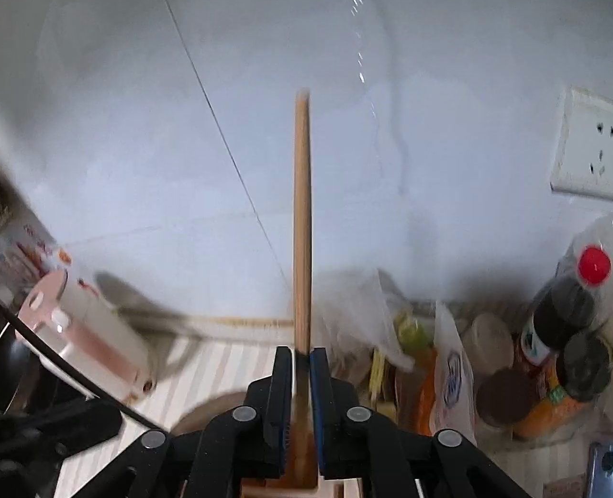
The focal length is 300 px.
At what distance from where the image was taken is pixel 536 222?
22.5 centimetres

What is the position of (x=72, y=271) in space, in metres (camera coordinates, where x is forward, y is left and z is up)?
(0.449, 0.468, -0.029)

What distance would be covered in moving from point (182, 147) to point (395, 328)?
26.4cm

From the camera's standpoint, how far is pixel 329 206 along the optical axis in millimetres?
270

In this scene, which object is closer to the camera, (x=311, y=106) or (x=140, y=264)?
(x=311, y=106)

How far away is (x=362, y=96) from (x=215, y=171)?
14.9 centimetres

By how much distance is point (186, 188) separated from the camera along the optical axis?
0.281 m

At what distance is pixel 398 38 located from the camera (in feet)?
0.517

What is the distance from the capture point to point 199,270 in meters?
0.372

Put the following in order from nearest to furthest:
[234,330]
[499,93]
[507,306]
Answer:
[499,93], [507,306], [234,330]

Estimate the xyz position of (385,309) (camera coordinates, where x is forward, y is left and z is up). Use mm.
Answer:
(274, -77, -58)

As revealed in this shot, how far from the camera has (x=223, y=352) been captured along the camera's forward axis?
45.1 centimetres

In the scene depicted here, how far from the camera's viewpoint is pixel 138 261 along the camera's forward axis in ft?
1.256

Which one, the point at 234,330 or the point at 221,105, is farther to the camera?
the point at 234,330

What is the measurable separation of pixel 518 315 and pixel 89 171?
57.9 centimetres

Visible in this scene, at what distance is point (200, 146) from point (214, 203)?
6.6 centimetres

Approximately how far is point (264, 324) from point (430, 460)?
38.6 cm

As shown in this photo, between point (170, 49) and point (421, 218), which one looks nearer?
point (170, 49)

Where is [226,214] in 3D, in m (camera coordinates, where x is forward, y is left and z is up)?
(0.298, 0.083, 0.037)

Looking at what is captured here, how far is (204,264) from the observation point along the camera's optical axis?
36.2 centimetres

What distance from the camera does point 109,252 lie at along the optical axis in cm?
38.0

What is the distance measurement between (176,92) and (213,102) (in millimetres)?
37

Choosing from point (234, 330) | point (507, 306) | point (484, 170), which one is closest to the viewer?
point (484, 170)
